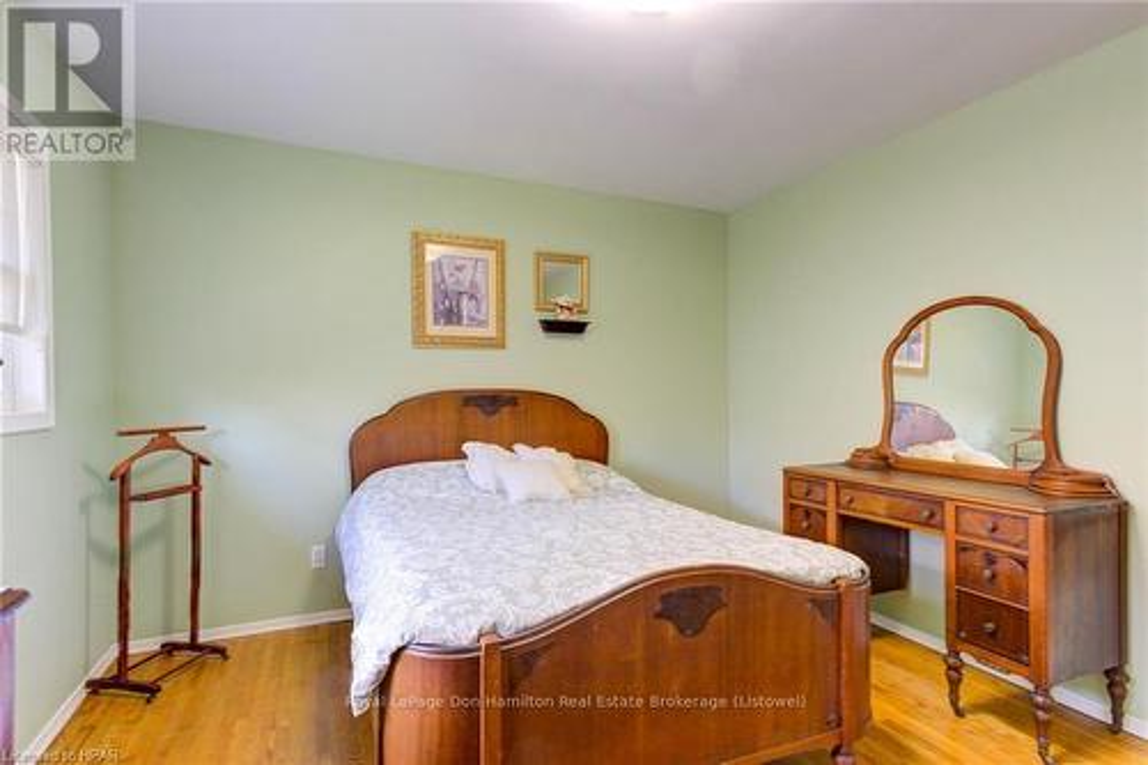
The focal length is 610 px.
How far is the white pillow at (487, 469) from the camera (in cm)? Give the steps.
Opposite edges: (462, 452), (513, 452)
True size ≈ 26.5 cm
Size in pixels = 513 - 462 = 51 px
Depth = focal length × true size / size in pixels = 610 × 26.5 / 51 = 317.0 cm
